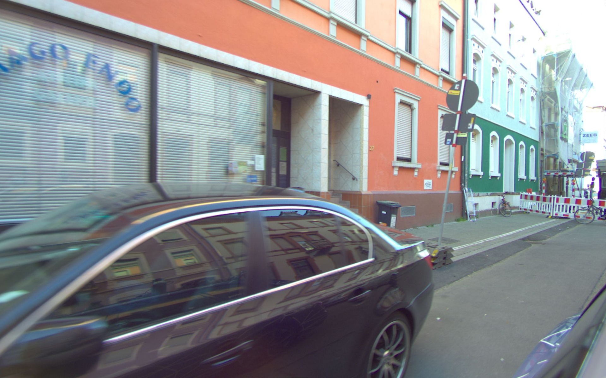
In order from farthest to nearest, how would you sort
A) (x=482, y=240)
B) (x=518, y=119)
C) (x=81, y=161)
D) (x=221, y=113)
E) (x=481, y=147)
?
1. (x=518, y=119)
2. (x=481, y=147)
3. (x=482, y=240)
4. (x=221, y=113)
5. (x=81, y=161)

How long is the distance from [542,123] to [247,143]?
2256 cm

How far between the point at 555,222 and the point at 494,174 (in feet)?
10.0

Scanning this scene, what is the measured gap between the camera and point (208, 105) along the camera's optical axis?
563cm

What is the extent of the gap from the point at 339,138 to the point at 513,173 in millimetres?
13483

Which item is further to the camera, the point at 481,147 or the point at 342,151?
the point at 481,147

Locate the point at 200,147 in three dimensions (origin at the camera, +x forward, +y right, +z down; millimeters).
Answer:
(5530, -1741, -646)

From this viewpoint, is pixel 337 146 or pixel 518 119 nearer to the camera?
pixel 337 146

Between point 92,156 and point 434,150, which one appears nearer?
point 92,156

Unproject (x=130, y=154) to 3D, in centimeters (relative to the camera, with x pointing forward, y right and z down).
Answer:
(484, -260, -46)

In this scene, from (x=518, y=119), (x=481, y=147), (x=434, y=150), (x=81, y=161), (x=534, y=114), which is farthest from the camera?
(x=534, y=114)

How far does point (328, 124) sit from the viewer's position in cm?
742

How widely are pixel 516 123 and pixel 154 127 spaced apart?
1863cm

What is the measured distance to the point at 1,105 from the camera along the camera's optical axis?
12.6ft

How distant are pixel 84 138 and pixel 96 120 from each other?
0.98 ft

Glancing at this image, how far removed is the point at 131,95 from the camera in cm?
483

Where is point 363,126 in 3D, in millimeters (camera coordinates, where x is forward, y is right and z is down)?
(8326, 1709, -1511)

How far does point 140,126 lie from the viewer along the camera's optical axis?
16.1 ft

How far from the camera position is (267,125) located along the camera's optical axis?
6.33m

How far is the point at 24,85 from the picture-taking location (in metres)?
3.97

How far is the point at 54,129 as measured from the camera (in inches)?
165

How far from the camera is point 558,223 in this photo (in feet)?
41.2

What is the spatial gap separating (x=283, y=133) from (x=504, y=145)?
1348 cm
